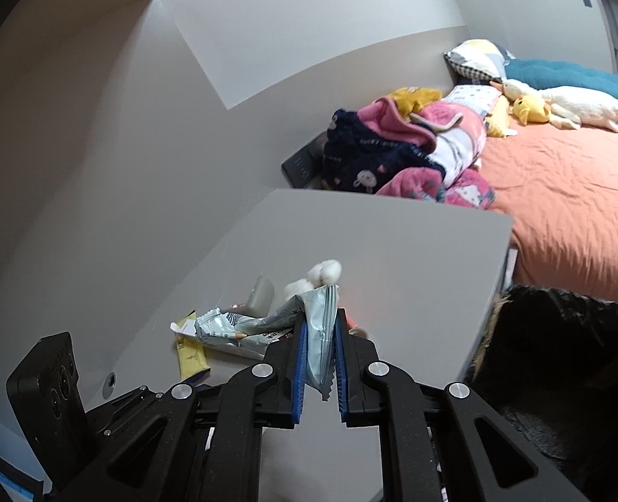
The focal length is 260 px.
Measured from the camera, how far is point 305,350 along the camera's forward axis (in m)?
0.100

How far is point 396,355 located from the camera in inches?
8.45

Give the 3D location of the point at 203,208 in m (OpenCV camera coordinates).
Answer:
(-0.214, -0.085, 0.495)

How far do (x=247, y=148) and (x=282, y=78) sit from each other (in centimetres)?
20.4

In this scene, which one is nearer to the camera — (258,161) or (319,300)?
(319,300)

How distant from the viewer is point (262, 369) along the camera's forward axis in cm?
7.8

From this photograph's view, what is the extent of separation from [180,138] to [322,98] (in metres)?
0.395

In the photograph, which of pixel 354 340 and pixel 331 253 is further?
pixel 331 253

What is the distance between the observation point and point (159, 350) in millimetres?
373

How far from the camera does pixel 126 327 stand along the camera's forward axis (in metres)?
0.421

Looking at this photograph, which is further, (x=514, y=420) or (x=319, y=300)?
(x=514, y=420)

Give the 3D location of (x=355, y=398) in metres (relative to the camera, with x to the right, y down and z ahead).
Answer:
(0.013, 0.043, 0.067)

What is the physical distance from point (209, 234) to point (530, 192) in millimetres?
874

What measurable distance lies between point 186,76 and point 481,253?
571 mm

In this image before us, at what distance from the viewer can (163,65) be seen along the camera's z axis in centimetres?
34.8

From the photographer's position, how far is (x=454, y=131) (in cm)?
61.1

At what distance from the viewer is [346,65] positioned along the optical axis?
64.5 cm
